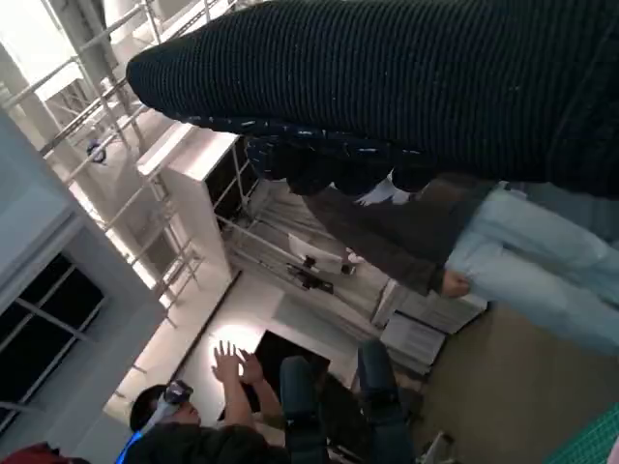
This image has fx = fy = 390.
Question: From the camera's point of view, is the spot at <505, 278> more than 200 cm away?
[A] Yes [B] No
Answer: B

